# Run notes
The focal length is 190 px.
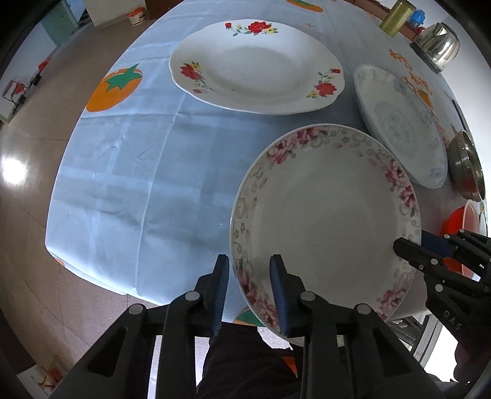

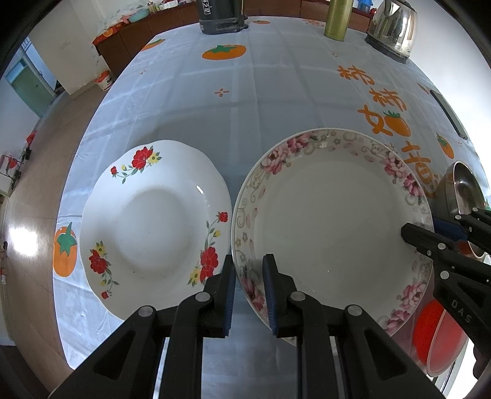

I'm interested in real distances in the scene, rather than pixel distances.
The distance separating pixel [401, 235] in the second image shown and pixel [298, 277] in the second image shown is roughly 10.4 cm.
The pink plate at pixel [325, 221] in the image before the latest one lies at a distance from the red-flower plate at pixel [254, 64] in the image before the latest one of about 18.3 cm.
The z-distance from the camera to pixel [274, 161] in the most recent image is 13.1 cm.
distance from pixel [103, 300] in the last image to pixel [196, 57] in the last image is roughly 42.4 cm
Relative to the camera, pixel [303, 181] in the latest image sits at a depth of 14.3 cm.
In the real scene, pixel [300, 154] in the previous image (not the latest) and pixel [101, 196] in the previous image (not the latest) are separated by 18.0 cm, point to point.
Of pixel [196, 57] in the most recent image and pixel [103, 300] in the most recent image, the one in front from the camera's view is pixel [103, 300] in the most recent image.
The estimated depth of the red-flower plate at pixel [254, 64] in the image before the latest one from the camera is 16.4 cm.
